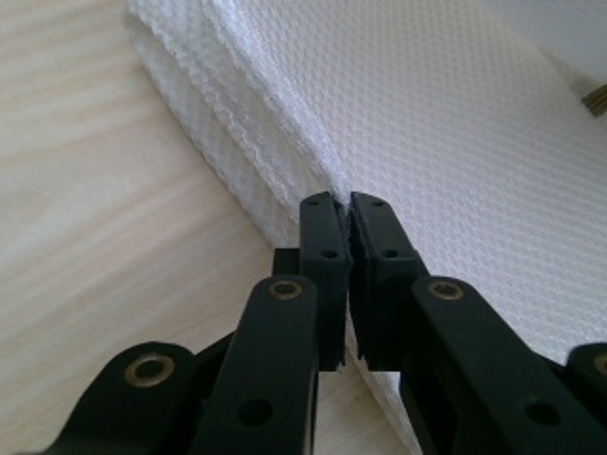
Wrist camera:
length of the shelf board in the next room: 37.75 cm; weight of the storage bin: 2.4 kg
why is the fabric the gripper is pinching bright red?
it isn't red, the fabric in the gripper is white.

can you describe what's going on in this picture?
a black two-fingered gripper is pinching the edge of some folded, textured fabric. the fabric is lying on a pale surface with a wood-like grain, and a bit of something brownish shows at the right edge.

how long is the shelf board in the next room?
the shelf board in the next room is 37.75 cm long.

Quick one: depth of the spot at pixel (188, 194)? Tell me briefly.
It's 131 millimeters away.

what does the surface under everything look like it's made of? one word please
wood

